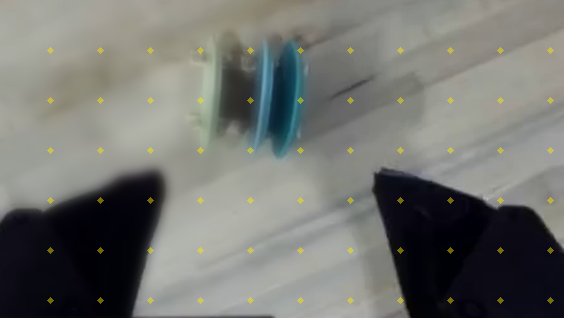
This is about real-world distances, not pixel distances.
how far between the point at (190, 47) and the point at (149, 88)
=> About 64 mm, straight-line.
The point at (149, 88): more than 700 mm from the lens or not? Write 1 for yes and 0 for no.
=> 0
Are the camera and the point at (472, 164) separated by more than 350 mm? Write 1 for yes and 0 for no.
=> 1
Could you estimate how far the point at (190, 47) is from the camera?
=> Estimated at 498 mm.
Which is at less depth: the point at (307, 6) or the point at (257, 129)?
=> The point at (257, 129), it seems.
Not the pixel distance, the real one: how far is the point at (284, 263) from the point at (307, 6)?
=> Close to 290 mm.
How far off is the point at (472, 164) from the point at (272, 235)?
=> It comes to 240 mm.
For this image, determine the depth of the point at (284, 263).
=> It's roughly 541 mm from the lens.
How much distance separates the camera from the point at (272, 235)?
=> Approximately 535 mm.
